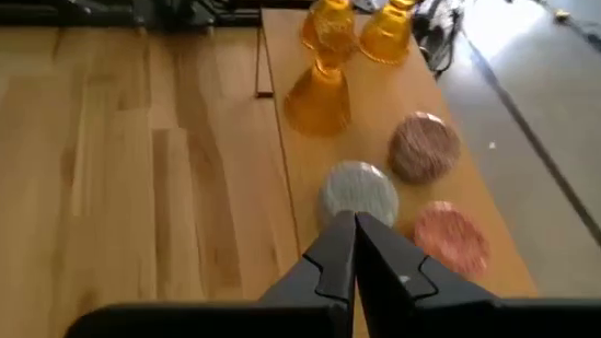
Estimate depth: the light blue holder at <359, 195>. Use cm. The distance from the camera to the light blue holder at <359, 195> is 26.6 centimetres.
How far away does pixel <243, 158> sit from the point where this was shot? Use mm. Looking through the camera, pixel <243, 158> is about 491 millimetres away.
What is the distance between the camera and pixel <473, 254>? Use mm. Measured from the camera, pixel <473, 254> is 255 millimetres away.
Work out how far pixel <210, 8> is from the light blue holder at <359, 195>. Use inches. Taking depth into account, pixel <210, 8> and the light blue holder at <359, 195> are 18.4 inches apart.
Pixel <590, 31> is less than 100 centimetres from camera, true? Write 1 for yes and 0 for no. 0
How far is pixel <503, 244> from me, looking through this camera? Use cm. Seen from the camera, pixel <503, 244> lies at a depth of 29.8 centimetres.
